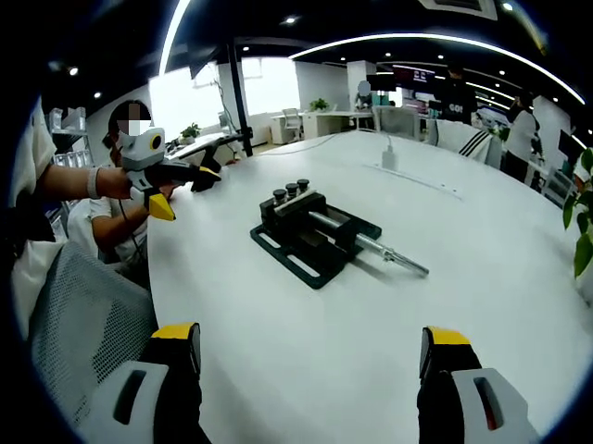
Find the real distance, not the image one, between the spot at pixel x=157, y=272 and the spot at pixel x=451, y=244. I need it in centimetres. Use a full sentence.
The straight-line distance between the spot at pixel x=157, y=272 and the spot at pixel x=451, y=244 is 46.1 cm.
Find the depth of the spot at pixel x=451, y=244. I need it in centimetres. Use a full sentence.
The z-distance from the camera to the spot at pixel x=451, y=244 is 23.6 cm.
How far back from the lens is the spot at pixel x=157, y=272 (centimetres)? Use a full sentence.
Looking through the camera, the spot at pixel x=157, y=272 is about 24.7 cm away.
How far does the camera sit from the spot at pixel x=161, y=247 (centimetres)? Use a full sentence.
The depth of the spot at pixel x=161, y=247 is 30.1 cm.
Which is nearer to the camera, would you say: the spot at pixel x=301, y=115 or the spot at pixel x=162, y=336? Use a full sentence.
Comparing the spot at pixel x=301, y=115 and the spot at pixel x=162, y=336, the smaller distance from the camera belongs to the spot at pixel x=162, y=336.
